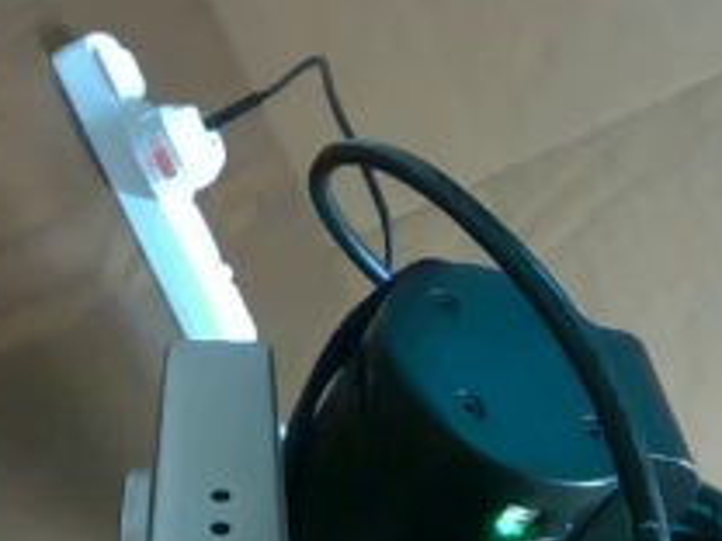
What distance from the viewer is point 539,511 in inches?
7.88

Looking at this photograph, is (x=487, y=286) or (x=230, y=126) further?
(x=230, y=126)

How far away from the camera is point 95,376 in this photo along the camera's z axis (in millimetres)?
526

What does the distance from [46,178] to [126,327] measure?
88 mm

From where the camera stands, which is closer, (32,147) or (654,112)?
(32,147)

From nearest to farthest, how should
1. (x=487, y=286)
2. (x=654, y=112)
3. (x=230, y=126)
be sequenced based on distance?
(x=487, y=286), (x=230, y=126), (x=654, y=112)

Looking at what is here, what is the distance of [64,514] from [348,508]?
0.877 ft

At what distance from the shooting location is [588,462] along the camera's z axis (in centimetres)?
20.3

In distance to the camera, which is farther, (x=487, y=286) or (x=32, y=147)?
(x=32, y=147)

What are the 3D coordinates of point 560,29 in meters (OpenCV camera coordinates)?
(0.169, -0.209, 1.008)

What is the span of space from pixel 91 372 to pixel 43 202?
0.299ft

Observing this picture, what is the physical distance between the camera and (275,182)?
99.9cm

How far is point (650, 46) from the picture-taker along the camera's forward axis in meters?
0.999

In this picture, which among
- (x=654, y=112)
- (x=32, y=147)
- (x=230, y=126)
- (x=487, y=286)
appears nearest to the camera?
(x=487, y=286)

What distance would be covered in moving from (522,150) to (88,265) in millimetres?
550

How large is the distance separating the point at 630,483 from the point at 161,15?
744 millimetres

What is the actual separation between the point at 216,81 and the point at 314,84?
12.2 cm

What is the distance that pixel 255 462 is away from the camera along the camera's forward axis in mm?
99

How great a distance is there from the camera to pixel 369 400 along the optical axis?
210 millimetres

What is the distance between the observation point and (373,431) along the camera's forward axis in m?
0.209

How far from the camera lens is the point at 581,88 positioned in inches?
39.88

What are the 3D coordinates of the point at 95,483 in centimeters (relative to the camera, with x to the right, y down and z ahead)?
(-11.7, 9.4, 48.5)

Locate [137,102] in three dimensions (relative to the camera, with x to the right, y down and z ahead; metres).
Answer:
(-0.130, -0.097, 0.640)
